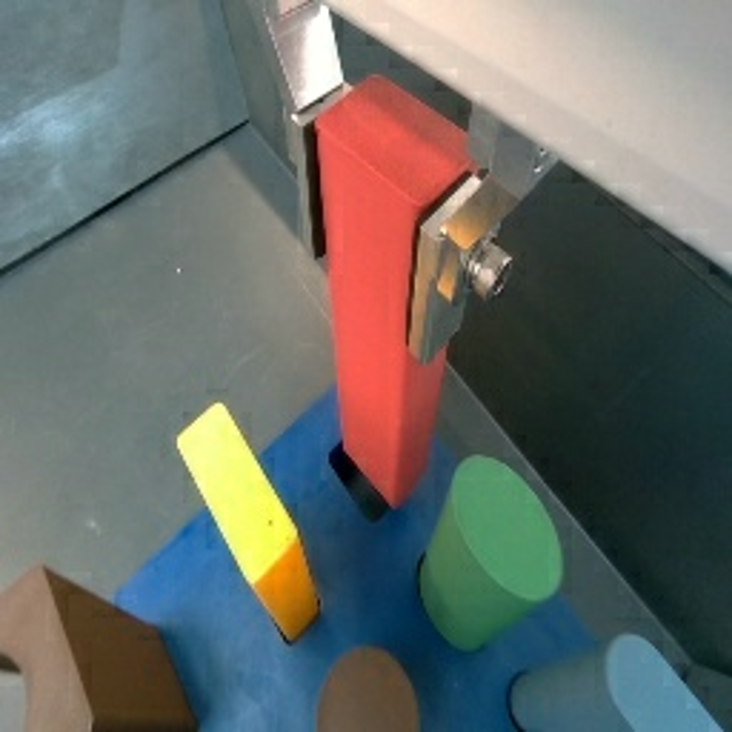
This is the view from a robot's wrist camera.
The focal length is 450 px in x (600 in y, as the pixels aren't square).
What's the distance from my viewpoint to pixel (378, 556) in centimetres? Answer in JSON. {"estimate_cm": 24.8}
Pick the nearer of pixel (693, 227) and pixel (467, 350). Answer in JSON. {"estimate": "pixel (693, 227)"}
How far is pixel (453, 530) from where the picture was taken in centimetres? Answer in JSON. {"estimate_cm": 16.0}
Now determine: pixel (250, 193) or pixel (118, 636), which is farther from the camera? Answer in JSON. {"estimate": "pixel (250, 193)"}
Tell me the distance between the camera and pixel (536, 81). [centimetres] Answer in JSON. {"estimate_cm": 6.9}
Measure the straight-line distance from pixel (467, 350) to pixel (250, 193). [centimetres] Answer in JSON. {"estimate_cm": 24.2}
